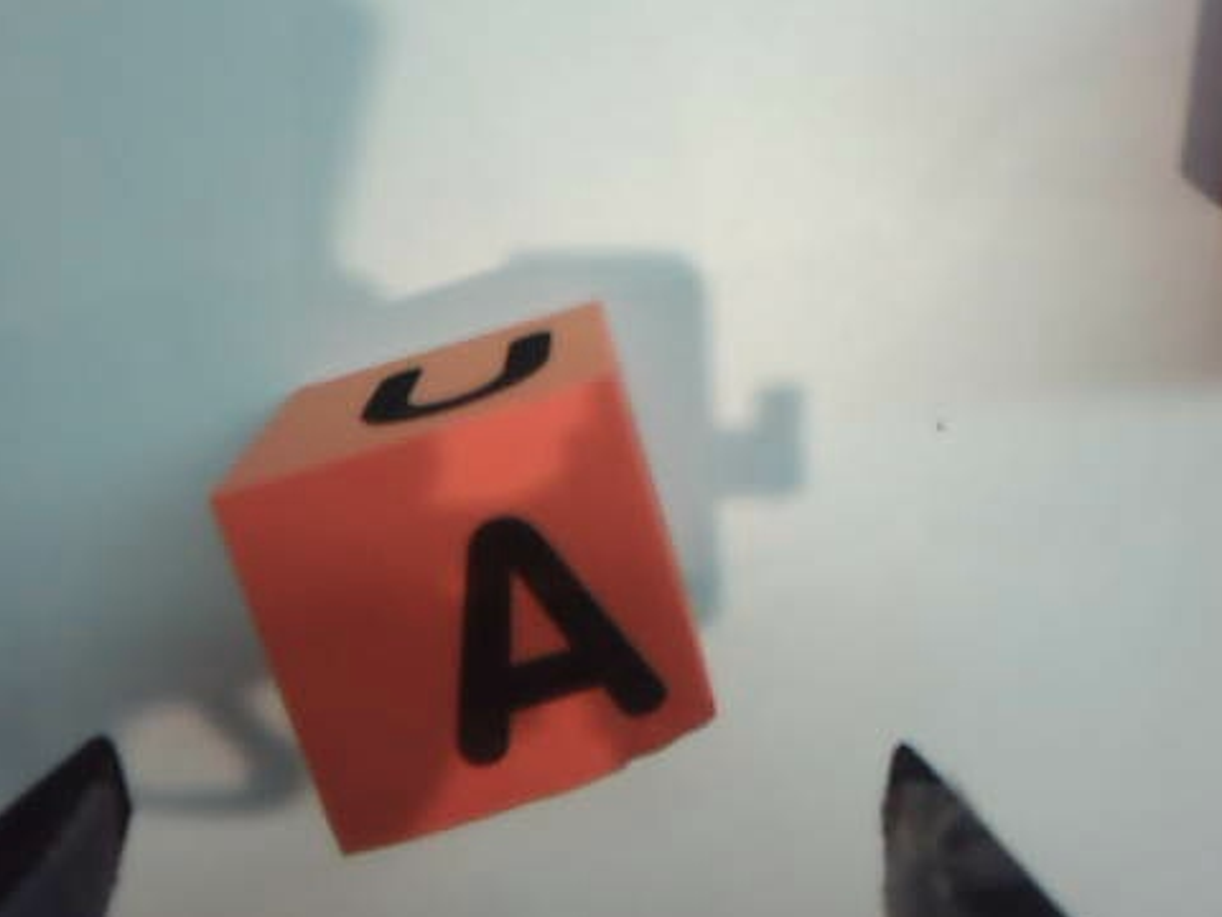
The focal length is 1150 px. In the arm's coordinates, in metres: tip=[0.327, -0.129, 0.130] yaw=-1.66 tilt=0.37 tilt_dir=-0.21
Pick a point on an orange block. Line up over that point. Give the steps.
Orange block: pixel (459, 574)
Going straight down, the gripper lands at: (520, 571)
Gap right in the image ≈ -0.008 m
Gap up in the image ≈ -0.001 m
Image right, in the arm's axes = (cos(yaw), sin(yaw)) = (cos(-1.66), sin(-1.66)) = (-0.089, -0.996)
Image up, in the arm's axes = (-sin(yaw), cos(yaw)) = (0.996, -0.089)
Move = gap right · image right + gap up · image up = -0.008 · (-0.089, -0.996) + (-0.001) · (0.996, -0.089) = (0.000, 0.008) m
Target = tip + move = (0.327, -0.129) + (0.000, 0.008) = (0.327, -0.121) m
Distance to move = √(0.000² + 0.008²) = 0.008 m
Lined up before the move (within 0.02 m)? 0.008 < 0.02, so yes
